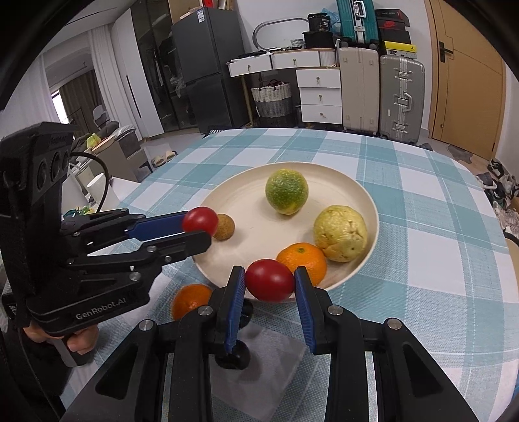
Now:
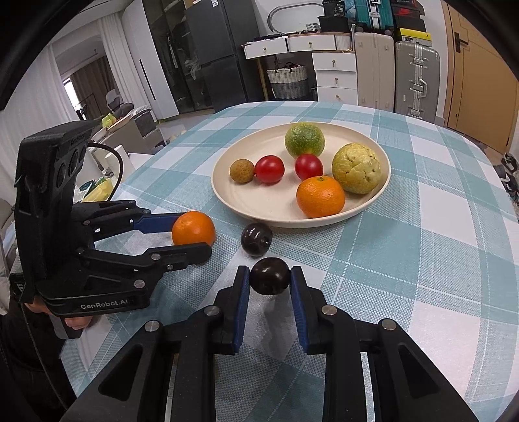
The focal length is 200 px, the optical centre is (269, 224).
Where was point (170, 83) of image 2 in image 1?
[156, 100]
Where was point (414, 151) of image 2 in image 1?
[403, 187]
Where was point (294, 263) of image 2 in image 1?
[276, 334]
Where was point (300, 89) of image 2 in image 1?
[284, 107]
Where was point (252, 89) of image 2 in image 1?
[236, 108]
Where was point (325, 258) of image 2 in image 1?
hidden
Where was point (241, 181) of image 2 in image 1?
[220, 238]
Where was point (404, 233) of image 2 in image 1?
[389, 294]
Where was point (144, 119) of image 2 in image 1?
[128, 139]
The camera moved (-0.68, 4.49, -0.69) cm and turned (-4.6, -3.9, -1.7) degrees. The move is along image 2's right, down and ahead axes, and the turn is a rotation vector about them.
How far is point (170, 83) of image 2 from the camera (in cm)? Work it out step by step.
In image 1: (156, 100)
Lens distortion: too large to triangulate
Estimated depth ≈ 198.4 cm
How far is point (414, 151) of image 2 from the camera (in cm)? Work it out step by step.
In image 1: (403, 187)
Lens distortion: too large to triangulate
Estimated depth ≈ 22.4 cm
